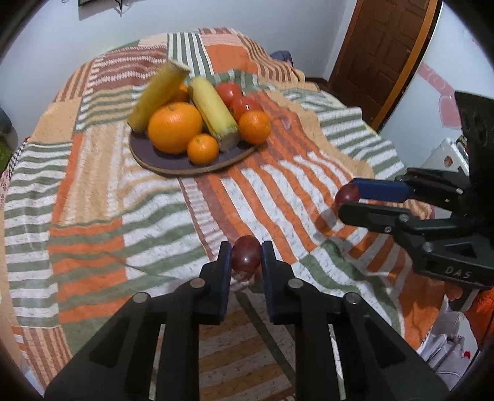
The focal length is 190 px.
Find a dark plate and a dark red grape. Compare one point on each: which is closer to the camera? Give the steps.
Dark plate: pixel (173, 168), depth ≈ 19.3 cm
Dark red grape: pixel (246, 259), depth ≈ 10.9 cm
Depths: 10.9 < 19.3
Answer: dark red grape
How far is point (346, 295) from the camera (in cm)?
6.8
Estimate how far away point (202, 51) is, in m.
0.381
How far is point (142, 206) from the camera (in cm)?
17.2
